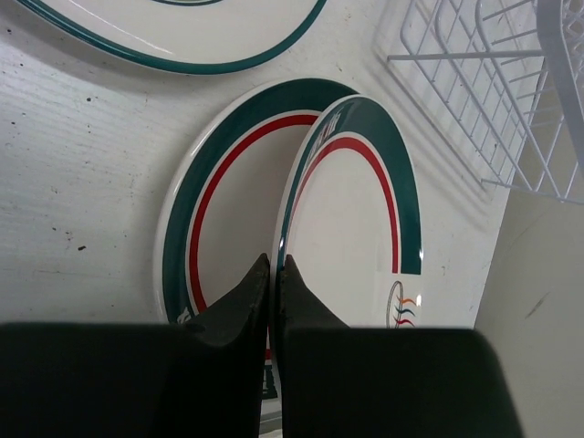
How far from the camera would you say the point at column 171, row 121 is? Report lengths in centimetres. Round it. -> It's about 17 cm away.
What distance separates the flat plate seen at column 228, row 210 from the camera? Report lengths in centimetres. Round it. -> About 19 cm.
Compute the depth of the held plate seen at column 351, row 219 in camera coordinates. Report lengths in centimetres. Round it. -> Around 24 cm.
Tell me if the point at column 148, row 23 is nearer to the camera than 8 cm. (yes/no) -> no
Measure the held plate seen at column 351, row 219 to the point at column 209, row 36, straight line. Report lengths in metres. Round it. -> roughly 0.14 m
